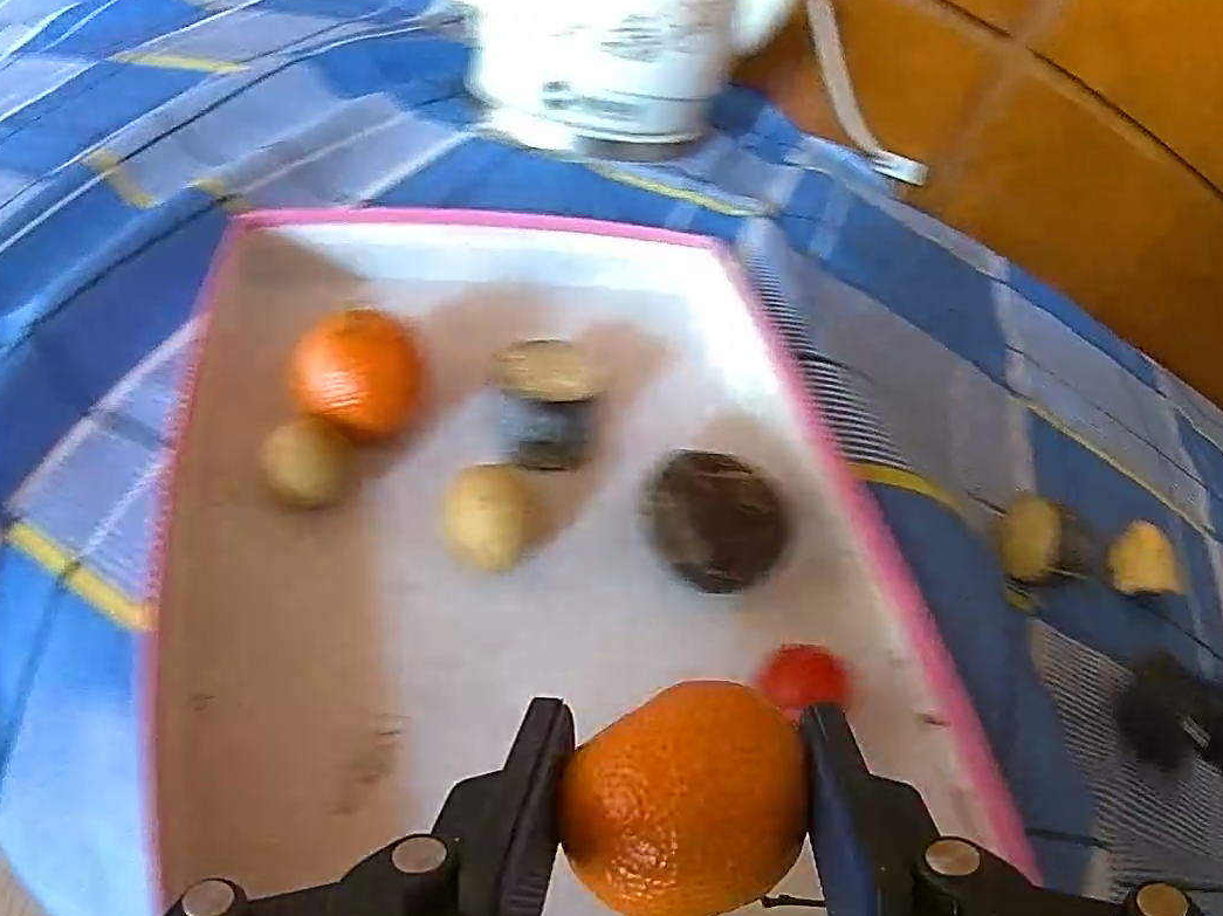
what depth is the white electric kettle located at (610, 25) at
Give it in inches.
12.1 inches
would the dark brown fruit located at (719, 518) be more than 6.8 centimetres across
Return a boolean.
false
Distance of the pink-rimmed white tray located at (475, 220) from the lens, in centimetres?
24.3 centimetres
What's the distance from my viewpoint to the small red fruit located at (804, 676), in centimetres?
17.6 centimetres
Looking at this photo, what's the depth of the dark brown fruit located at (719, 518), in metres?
0.195 metres
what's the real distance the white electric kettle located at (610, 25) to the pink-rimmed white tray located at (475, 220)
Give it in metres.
0.167 metres
